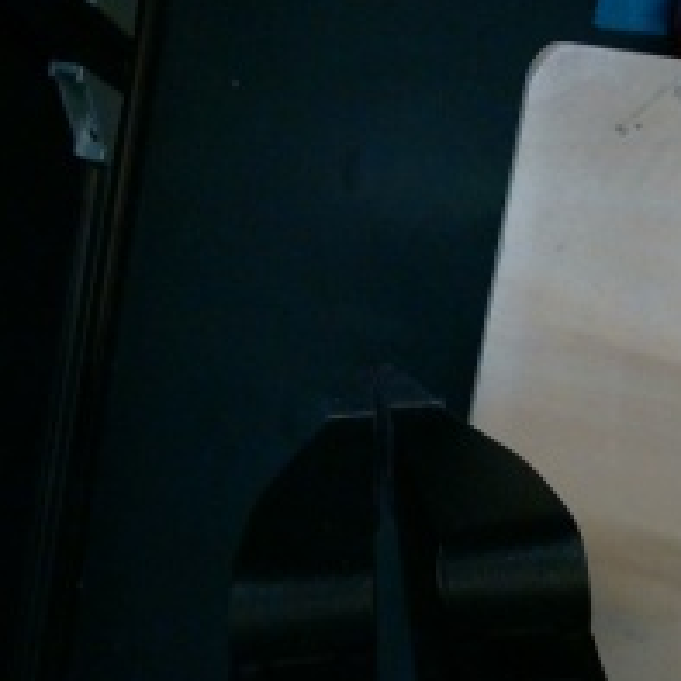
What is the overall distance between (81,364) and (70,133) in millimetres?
108

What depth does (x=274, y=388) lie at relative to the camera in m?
0.322

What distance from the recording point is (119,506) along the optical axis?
1.152 ft

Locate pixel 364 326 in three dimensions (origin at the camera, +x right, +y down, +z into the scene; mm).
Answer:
(14, -6, 307)

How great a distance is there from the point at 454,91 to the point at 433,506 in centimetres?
25.0

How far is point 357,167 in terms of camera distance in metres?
0.310

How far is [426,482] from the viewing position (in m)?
0.090

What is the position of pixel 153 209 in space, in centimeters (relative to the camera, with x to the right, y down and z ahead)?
(-11.8, -6.2, 34.5)

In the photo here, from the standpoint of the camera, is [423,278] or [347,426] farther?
[423,278]

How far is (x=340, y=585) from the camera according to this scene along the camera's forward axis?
0.072 m

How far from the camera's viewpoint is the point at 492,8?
291 mm

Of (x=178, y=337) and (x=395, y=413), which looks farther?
(x=178, y=337)

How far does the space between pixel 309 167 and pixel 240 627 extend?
26.8cm

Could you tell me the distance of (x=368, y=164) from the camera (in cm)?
30.8

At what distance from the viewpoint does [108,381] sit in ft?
1.165

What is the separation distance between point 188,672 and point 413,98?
0.948 feet

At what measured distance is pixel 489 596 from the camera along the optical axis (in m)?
0.071

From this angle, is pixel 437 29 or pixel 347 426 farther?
pixel 437 29

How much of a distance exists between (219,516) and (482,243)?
0.196 metres

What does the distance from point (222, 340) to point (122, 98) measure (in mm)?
131

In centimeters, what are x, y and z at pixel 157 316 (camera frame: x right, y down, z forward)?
(-11.4, -1.2, 34.4)
